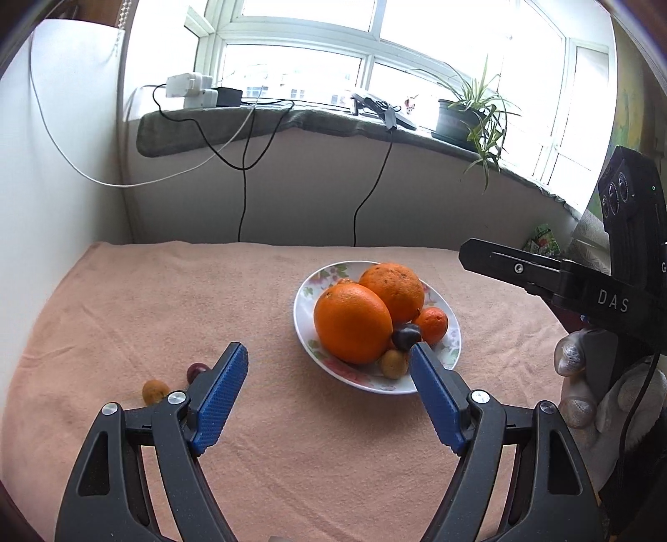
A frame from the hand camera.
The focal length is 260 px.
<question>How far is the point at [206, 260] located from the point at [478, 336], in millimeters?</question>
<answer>379 millimeters</answer>
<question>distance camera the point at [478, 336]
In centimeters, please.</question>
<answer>28.9 centimeters</answer>
